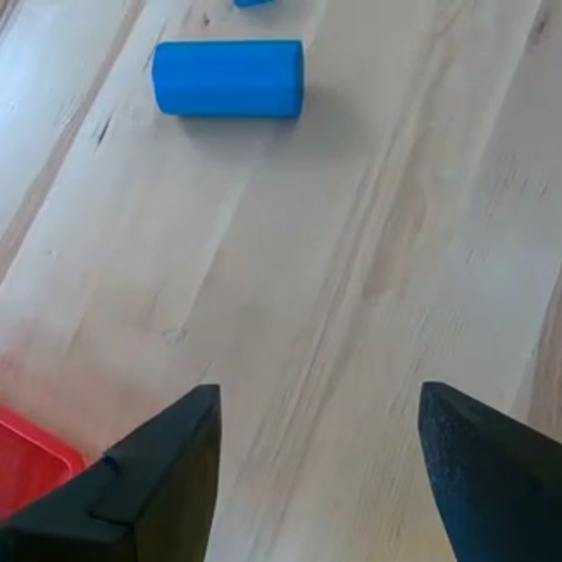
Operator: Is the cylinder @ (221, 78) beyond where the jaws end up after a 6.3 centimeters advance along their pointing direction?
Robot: yes
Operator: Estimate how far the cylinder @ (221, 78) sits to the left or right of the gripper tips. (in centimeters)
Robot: 3.3 left
